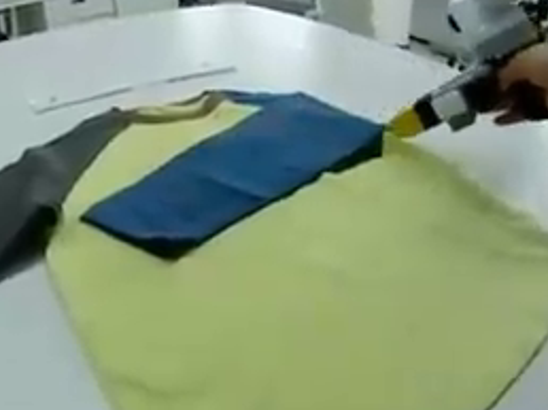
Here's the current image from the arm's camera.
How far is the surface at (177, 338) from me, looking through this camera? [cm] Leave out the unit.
22.2

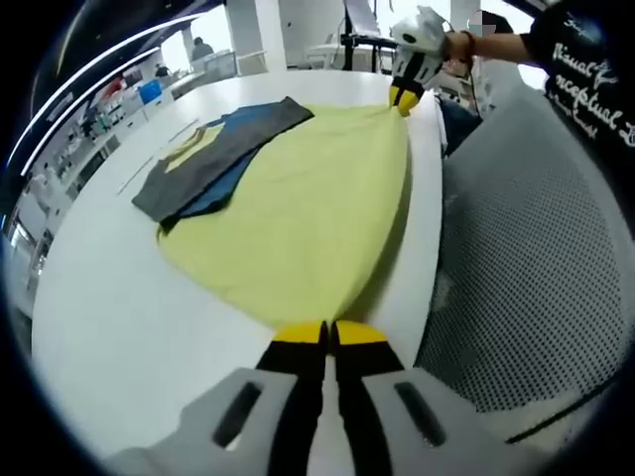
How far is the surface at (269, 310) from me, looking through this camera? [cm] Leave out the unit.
15.3

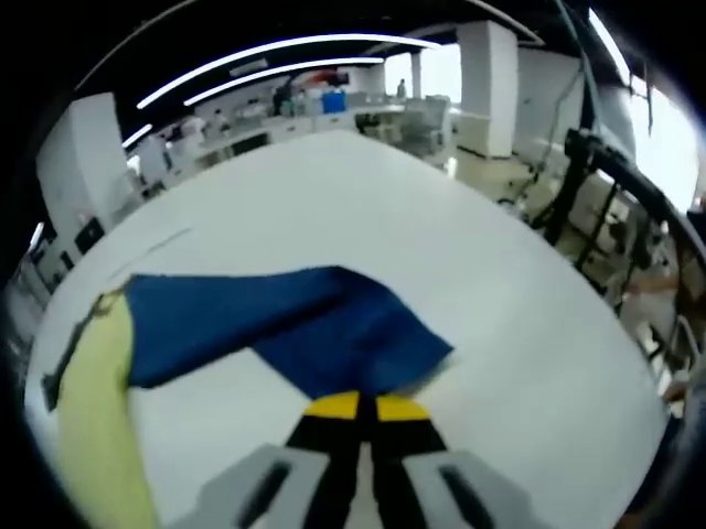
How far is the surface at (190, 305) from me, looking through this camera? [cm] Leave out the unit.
18.0

